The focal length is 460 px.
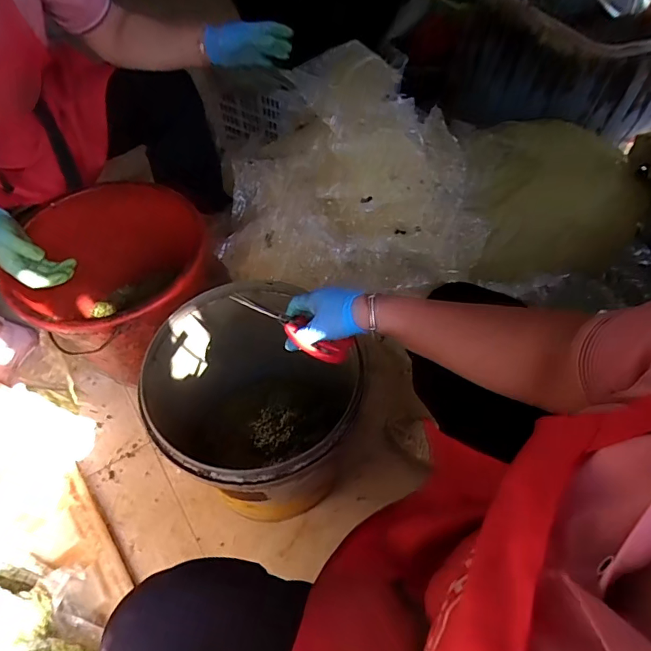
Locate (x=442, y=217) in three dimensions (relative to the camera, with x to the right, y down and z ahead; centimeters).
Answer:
(23.1, -21.4, 90.9)

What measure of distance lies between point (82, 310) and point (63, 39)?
55.4 cm

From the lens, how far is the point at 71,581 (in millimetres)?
766

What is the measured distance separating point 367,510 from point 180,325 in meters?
0.522

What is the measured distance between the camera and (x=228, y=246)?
1.000m

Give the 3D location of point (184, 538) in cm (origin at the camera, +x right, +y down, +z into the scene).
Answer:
(-26.9, 40.5, 87.4)

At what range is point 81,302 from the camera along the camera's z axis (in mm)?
1067

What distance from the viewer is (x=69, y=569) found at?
0.778 m

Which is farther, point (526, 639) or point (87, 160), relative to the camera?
point (87, 160)

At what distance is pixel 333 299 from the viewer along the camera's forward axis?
545 millimetres

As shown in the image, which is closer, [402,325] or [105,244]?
[402,325]

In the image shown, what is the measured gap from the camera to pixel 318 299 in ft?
1.837

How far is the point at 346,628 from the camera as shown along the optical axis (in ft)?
1.367

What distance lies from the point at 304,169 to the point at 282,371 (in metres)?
0.409

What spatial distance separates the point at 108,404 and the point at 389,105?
882 mm

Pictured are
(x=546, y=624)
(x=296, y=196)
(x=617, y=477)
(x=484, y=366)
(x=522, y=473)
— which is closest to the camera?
(x=546, y=624)

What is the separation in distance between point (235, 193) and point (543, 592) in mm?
980

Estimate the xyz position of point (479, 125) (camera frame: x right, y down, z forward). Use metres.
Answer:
(0.391, -0.509, 1.169)

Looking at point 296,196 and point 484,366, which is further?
point 296,196

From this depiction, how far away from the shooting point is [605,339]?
33.6cm

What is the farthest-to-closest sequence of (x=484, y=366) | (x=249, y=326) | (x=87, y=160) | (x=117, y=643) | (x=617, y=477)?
(x=87, y=160) > (x=249, y=326) > (x=484, y=366) > (x=117, y=643) > (x=617, y=477)

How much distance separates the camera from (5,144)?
924 millimetres

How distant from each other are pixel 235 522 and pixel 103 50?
96.1 cm
